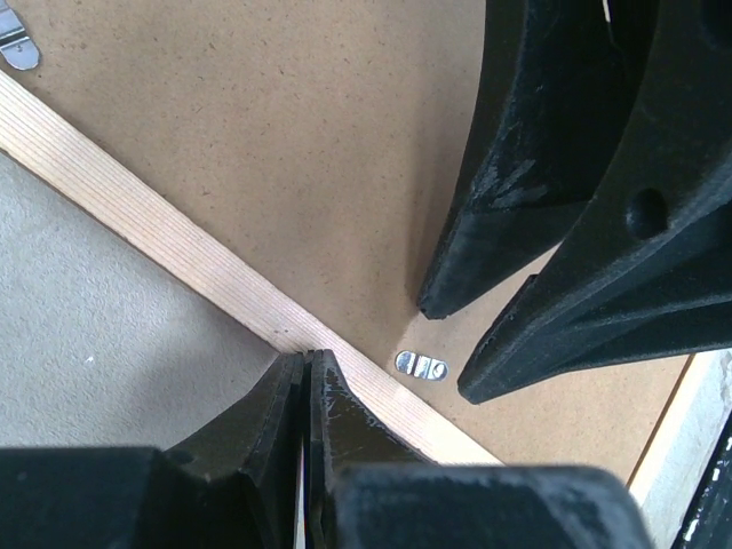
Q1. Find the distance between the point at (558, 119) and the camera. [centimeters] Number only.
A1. 12.5

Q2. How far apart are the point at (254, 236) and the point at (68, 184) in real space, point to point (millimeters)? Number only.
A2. 52

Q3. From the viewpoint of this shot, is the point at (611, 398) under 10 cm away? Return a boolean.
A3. False

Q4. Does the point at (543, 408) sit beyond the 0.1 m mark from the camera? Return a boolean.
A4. True

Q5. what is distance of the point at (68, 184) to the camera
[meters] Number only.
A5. 0.122

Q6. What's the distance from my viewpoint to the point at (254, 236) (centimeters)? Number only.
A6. 14.8

